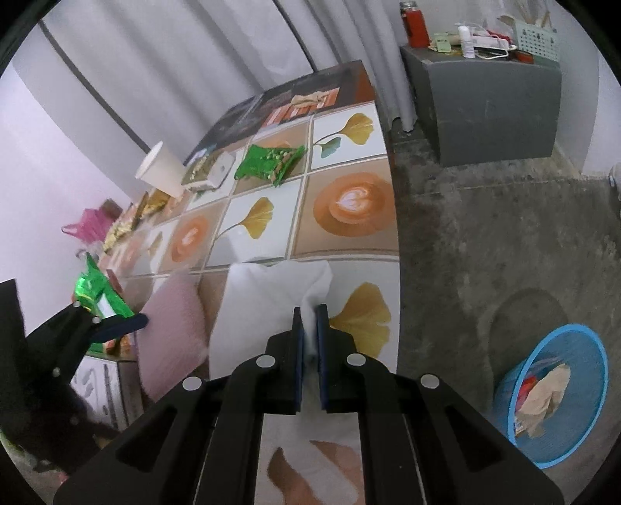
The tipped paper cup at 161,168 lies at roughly 12 inches from the camera.
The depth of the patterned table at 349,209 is 7 inches.
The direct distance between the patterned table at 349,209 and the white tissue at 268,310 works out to 4 inches.
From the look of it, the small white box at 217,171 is 11 inches from the camera.
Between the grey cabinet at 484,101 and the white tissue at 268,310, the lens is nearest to the white tissue.
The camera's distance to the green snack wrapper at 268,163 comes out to 9 inches.
